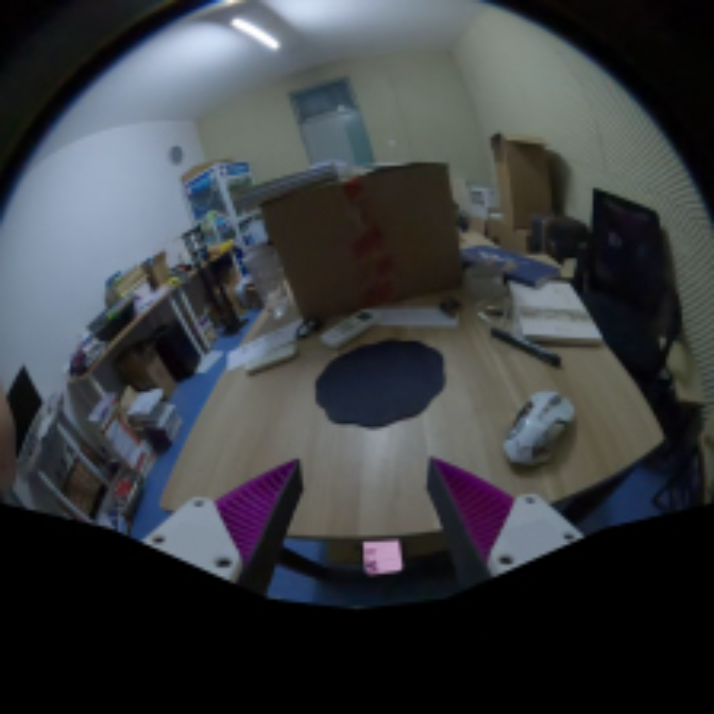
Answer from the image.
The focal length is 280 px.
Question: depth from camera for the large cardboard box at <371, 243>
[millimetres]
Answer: Approx. 573 mm.

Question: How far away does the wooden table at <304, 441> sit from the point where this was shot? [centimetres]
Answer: Approx. 38.6 cm.

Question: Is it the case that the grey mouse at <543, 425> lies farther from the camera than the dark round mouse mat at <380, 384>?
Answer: No.

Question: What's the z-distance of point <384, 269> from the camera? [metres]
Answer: Approx. 0.612 m.

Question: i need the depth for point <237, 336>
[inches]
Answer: Approx. 96.5 in.

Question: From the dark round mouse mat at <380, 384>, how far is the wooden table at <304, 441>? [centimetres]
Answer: Approx. 15.0 cm.

